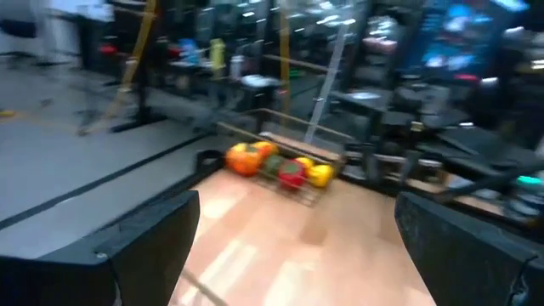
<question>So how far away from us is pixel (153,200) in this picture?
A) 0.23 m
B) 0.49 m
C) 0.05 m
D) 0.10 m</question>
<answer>B</answer>
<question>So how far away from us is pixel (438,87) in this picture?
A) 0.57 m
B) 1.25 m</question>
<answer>B</answer>
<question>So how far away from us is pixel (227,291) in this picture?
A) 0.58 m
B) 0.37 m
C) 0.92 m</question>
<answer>B</answer>
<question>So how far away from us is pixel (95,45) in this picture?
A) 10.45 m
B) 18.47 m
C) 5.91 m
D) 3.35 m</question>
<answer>D</answer>
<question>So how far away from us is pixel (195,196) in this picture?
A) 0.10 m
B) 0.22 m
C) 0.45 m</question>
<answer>A</answer>
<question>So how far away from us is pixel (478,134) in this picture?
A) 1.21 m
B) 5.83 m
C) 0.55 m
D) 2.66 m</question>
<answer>A</answer>
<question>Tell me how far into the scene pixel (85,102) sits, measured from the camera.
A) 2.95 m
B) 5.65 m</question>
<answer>A</answer>
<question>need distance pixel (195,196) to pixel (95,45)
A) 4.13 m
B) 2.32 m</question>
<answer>A</answer>
